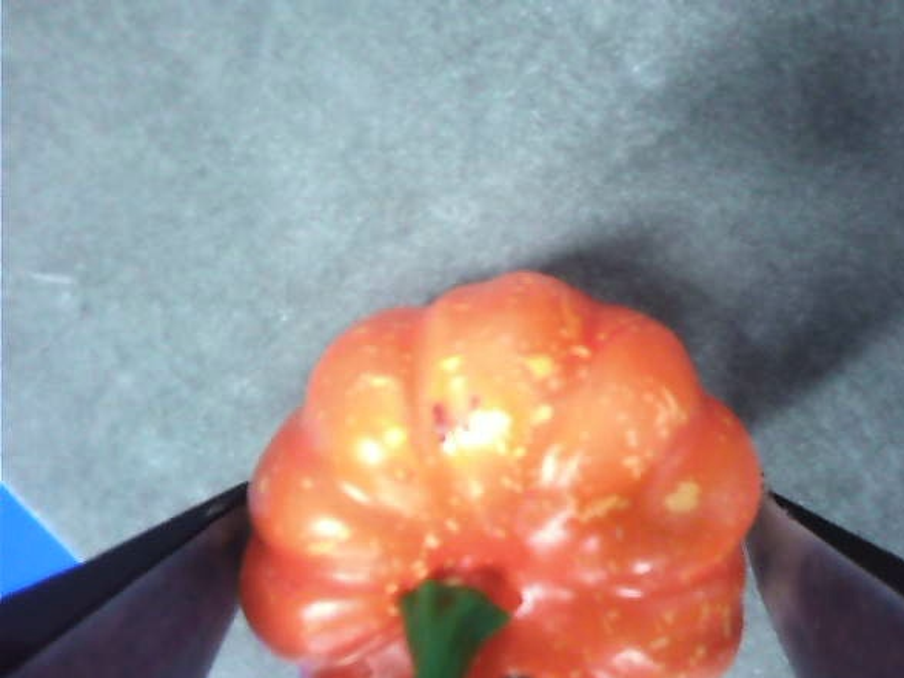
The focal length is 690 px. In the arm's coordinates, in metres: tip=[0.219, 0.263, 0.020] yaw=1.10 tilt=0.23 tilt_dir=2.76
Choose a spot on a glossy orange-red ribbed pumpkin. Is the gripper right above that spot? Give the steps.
Glossy orange-red ribbed pumpkin: at (499, 495)
Where the gripper would land: (504, 501)
Offset right in the picture ≈ 0.000 m
Offset up in the picture ≈ 0.016 m
Picture right, in the arm's axes = (cos(yaw), sin(yaw)) = (cos(1.10), sin(1.10)) = (0.454, 0.891)
Picture up, in the arm's axes = (-sin(yaw), cos(yaw)) = (-0.891, 0.454)
Move = offset right · picture right + offset up · picture up = 0.000 · (0.454, 0.891) + 0.016 · (-0.891, 0.454) = (-0.014, 0.007) m
Target = tip + move = (0.219, 0.263) + (-0.014, 0.007) = (0.205, 0.270) m
Length of the move = √((-0.014)² + 0.007²) = 0.016 m
Lined up (within 0.02 m)? 0.016 < 0.02, so yes
